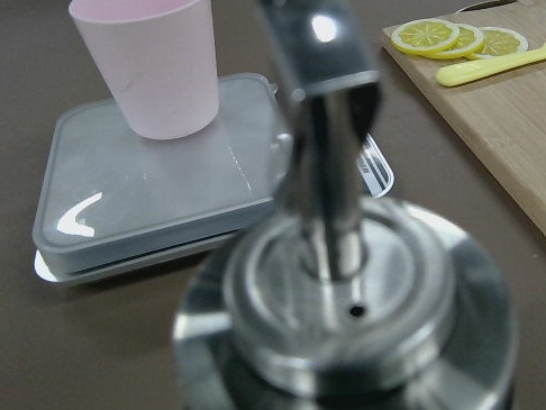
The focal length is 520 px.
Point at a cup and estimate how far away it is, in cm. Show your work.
Position in the image: (144, 26)
Opposite edges: (96, 62), (215, 50)
Apparent span = sqrt((215 - 96)**2 + (62 - 50)**2) = 120 px
True span ~ 6.5 cm
Depth = focal length * true span / apparent span = 520 * 6.5 / 120 = 28.2 cm
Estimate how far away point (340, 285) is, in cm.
12.2
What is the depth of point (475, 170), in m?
0.343
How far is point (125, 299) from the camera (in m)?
0.280
